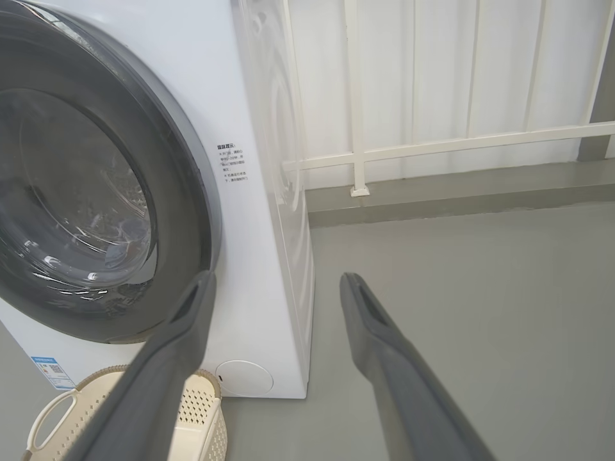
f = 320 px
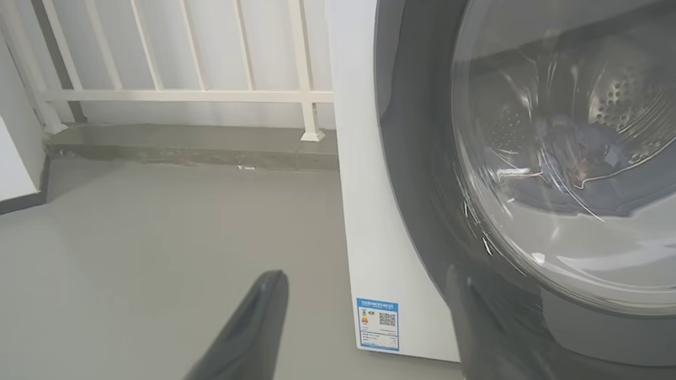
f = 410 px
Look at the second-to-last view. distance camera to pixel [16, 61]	29 cm
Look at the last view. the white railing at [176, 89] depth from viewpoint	139 cm
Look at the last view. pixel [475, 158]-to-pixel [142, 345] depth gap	30 cm
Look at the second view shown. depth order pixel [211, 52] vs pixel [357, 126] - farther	pixel [211, 52]
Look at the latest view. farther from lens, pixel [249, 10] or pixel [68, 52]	pixel [68, 52]
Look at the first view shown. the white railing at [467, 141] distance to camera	115 cm
